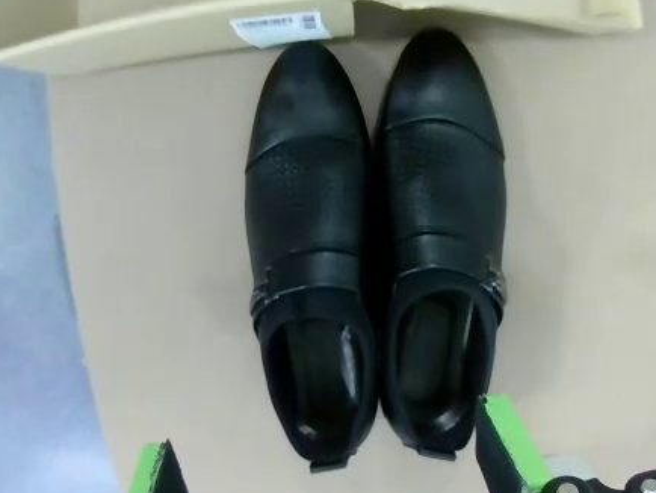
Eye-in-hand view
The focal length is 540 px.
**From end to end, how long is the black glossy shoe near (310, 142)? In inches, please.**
Roughly 10.8in at its longest.

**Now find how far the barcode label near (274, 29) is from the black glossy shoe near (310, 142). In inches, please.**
approx 3.0in

